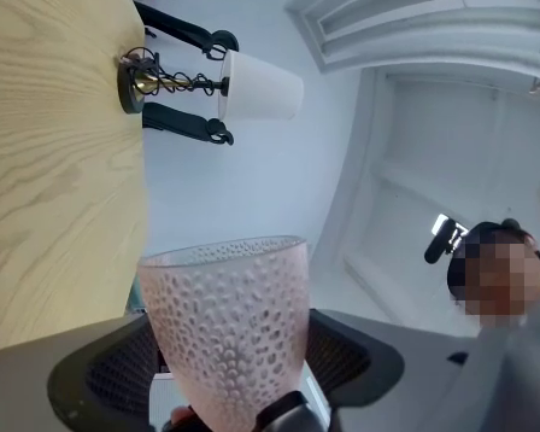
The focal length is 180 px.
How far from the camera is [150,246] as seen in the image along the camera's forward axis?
5.002 feet

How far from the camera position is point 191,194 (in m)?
1.495

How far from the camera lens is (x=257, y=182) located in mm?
1712

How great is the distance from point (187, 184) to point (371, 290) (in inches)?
117.99

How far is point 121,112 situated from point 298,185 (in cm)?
176.9

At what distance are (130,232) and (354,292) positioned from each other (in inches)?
127.40

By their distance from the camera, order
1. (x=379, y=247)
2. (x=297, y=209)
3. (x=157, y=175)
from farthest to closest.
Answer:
(x=379, y=247)
(x=297, y=209)
(x=157, y=175)

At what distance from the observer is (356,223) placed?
2.779 m

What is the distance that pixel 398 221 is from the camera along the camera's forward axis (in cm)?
238.1

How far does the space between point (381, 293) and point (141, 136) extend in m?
3.260

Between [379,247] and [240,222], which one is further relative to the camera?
[379,247]

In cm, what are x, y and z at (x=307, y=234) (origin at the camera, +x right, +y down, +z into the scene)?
(48.2, 23.3, 232.0)

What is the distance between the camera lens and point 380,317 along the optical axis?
94.97 inches

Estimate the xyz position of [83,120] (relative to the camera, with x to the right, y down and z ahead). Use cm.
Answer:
(-22.1, -12.6, 13.7)

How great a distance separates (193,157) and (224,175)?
1.036 ft

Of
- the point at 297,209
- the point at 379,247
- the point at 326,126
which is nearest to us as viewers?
the point at 326,126

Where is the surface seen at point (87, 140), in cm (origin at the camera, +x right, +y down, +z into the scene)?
(-22.8, -10.4, 15.2)

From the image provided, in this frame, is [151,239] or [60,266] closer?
[60,266]

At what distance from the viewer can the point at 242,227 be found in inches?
73.88

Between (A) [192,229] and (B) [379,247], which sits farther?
(B) [379,247]

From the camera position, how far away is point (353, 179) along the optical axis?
7.717ft

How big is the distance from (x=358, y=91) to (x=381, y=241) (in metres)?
2.039

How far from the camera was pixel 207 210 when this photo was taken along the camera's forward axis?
162.9 cm
